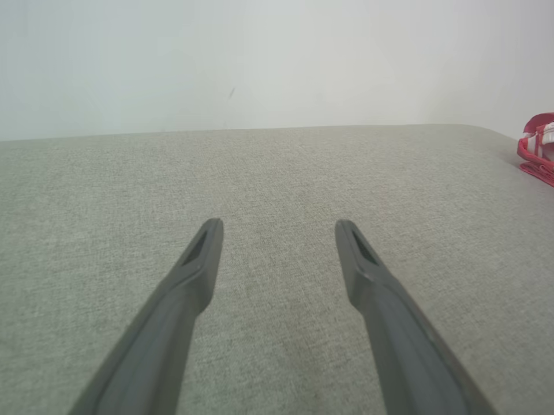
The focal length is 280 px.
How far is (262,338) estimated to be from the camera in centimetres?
12.4

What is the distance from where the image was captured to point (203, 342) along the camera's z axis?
119 millimetres

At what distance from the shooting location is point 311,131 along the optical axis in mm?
367

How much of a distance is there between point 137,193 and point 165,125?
33.9 cm

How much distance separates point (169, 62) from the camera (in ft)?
1.46

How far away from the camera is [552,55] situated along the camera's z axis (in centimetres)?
80.5

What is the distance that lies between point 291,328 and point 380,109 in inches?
25.56

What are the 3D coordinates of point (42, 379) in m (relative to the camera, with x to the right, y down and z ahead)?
(-0.091, 0.067, 0.097)

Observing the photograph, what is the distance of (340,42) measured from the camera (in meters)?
0.54

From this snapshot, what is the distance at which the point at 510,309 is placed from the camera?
0.16 metres

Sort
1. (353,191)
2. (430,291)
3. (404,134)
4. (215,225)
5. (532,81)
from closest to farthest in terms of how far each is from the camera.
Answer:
(215,225) < (430,291) < (353,191) < (404,134) < (532,81)

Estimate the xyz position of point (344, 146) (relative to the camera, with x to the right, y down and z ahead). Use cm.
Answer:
(7.8, -7.0, 32.4)

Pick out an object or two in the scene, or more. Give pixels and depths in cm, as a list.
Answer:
- pale wall [244,58]: 48.7 cm

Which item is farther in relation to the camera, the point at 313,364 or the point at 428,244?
the point at 428,244

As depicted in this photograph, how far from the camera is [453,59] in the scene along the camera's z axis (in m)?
0.67

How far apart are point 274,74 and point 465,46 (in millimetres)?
491

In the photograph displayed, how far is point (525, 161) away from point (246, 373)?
455mm
